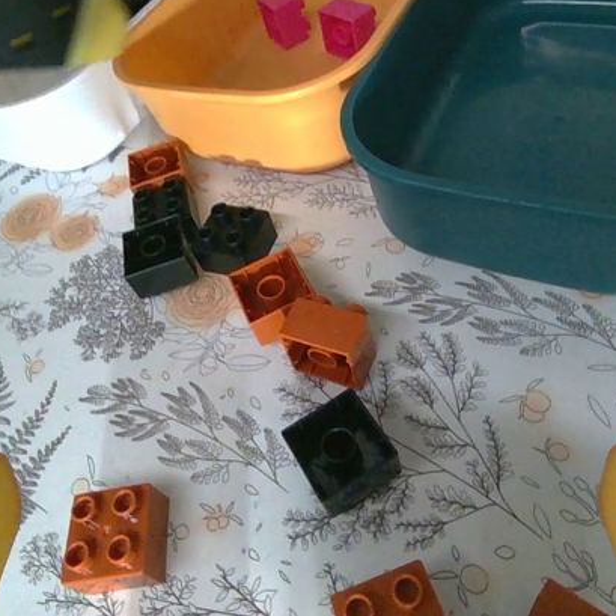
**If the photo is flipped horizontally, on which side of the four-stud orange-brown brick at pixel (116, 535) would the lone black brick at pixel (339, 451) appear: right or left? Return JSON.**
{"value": "left"}

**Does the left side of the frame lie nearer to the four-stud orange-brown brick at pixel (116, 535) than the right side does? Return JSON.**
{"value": "yes"}

